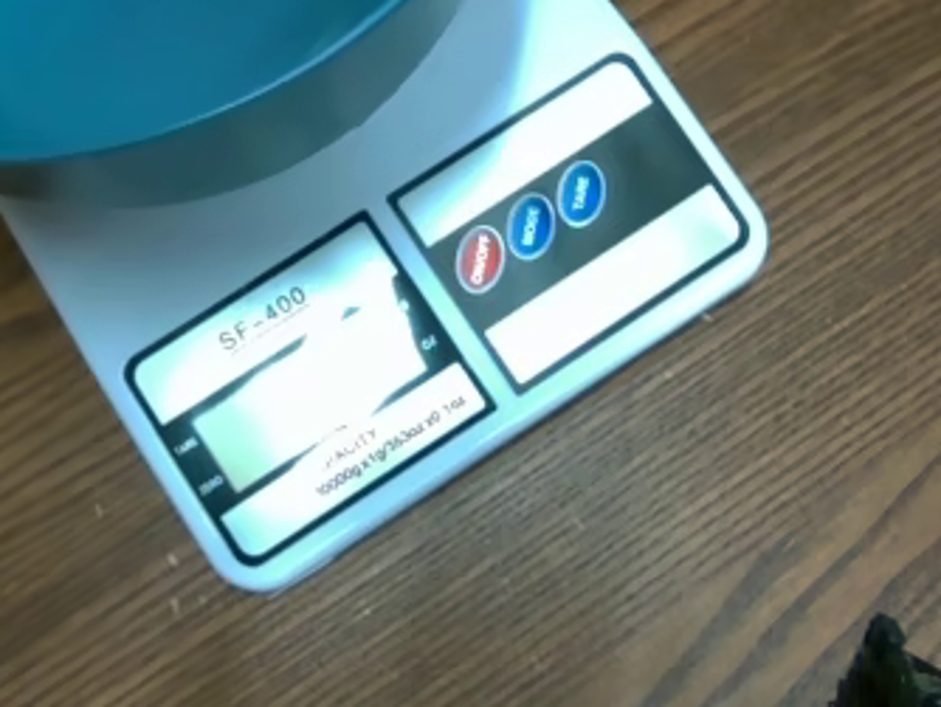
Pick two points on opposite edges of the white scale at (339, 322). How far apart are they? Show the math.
Actual size ≈ 15.1 cm
Edge pixels: (117, 410), (657, 66)
Size in pixels = sqrt((657 - 117)^2 + (410 - 66)^2) = 640 px
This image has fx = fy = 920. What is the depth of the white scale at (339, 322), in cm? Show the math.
Depth = focal length * actual size / size in pixels = 920 * 15.1 / 640 = 21.7 cm
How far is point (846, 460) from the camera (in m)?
0.218
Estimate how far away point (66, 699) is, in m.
0.216
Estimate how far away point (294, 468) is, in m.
0.209
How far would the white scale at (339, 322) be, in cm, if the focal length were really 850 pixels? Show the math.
Depth = focal length * actual size / size in pixels = 850 * 15.1 / 640 = 20.1 cm
